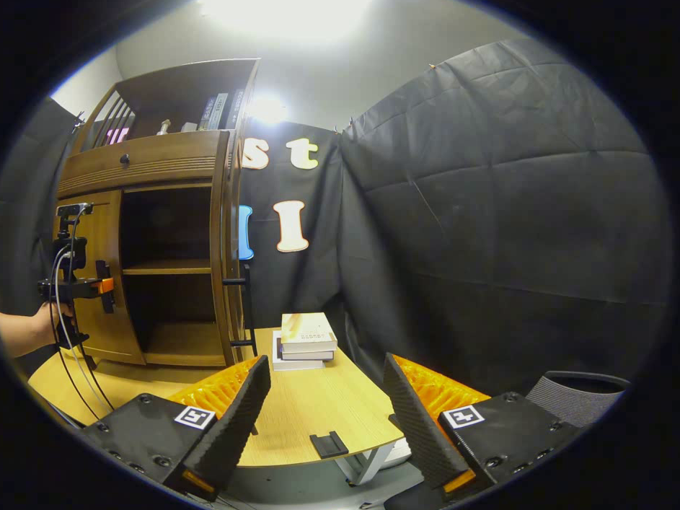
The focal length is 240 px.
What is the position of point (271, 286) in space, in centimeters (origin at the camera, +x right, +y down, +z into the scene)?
(-37.4, 19.2, 121.3)

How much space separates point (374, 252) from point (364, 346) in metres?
0.539

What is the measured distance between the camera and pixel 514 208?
42.5 centimetres

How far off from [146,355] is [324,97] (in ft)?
6.313

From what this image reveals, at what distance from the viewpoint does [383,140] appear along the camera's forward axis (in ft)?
3.015

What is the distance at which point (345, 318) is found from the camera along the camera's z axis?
123.6 centimetres

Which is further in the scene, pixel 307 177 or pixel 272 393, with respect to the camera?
pixel 307 177

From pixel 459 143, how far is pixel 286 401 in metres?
0.954

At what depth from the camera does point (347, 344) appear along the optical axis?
1.198 metres

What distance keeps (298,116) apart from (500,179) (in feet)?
4.595

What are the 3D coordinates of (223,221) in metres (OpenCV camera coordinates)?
(-0.252, -0.086, 0.455)

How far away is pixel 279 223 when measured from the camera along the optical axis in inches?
48.77

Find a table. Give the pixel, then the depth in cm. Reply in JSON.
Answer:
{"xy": [311, 415], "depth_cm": 43.3}

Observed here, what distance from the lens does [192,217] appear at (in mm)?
693

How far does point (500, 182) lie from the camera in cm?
44.8

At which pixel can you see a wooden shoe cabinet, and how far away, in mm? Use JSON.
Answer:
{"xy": [153, 249], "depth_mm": 633}

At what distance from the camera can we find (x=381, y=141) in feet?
3.071

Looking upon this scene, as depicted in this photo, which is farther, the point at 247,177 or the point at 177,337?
the point at 247,177

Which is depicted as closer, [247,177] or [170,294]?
[170,294]
